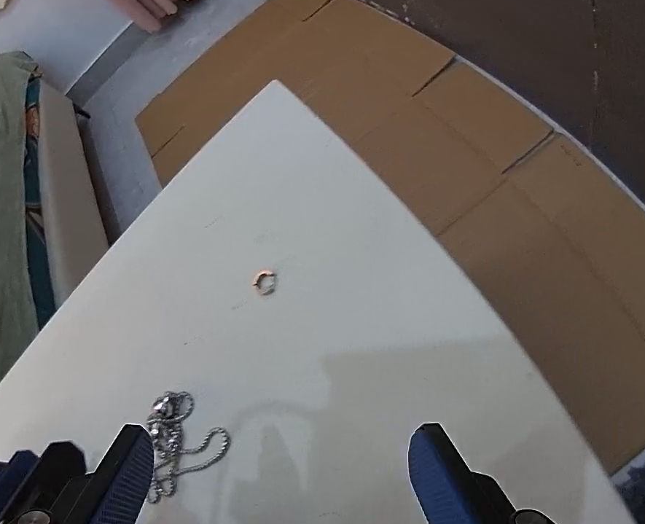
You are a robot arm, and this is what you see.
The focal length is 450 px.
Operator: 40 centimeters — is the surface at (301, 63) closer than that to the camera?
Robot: No
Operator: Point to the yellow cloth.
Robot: Yellow cloth not visible
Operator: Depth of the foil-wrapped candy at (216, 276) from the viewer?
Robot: No foil-wrapped candy visible
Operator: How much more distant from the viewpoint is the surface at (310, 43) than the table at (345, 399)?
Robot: Approximately 79.8 centimeters
